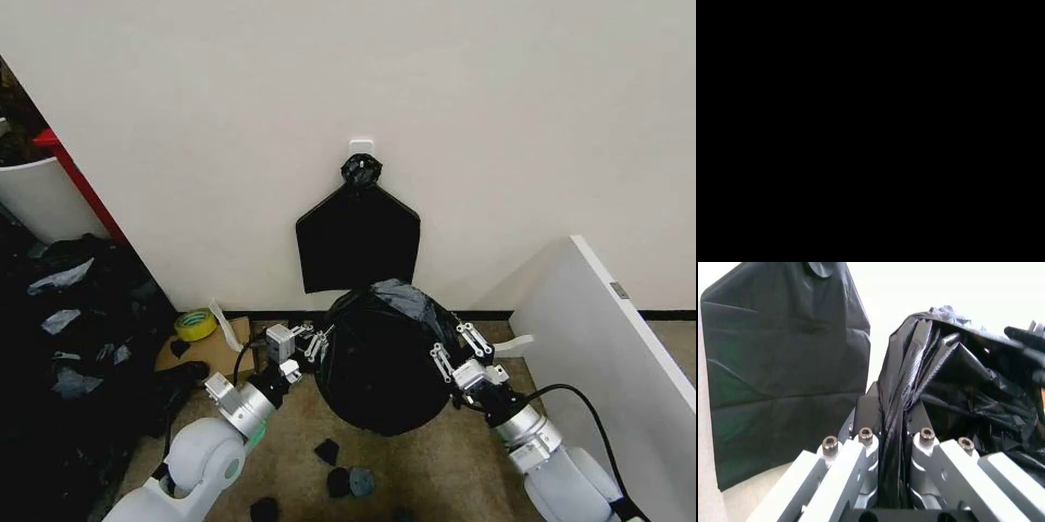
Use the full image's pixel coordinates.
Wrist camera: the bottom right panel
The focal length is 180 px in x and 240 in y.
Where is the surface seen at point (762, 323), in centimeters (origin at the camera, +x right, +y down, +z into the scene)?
(-17.6, -8.5, 28.7)

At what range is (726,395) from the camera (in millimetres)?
282

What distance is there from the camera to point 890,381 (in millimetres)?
117

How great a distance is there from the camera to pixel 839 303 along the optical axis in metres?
0.357

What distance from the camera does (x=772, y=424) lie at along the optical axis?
1.120 ft

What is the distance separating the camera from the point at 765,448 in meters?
0.345

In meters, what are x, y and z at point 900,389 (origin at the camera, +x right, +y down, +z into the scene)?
(0.019, -0.002, 0.112)

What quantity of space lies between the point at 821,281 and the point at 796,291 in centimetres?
4.8

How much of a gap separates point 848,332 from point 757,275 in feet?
0.588

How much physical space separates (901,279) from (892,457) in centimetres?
44.0

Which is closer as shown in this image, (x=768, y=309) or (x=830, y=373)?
(x=768, y=309)

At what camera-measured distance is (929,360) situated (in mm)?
132

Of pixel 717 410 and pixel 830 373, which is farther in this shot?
pixel 830 373

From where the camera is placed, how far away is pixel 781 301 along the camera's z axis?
0.967 feet

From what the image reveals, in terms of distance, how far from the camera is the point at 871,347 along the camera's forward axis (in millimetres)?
468

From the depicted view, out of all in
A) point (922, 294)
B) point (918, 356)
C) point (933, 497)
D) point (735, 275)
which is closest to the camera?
point (933, 497)

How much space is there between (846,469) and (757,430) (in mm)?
327
